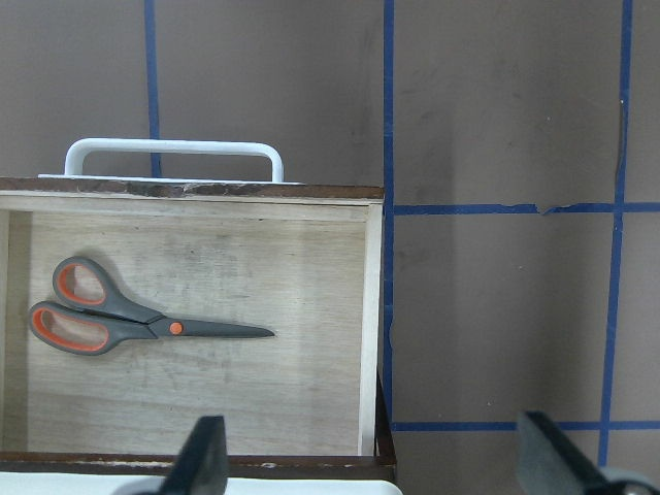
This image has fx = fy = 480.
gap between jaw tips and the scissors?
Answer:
12.2in
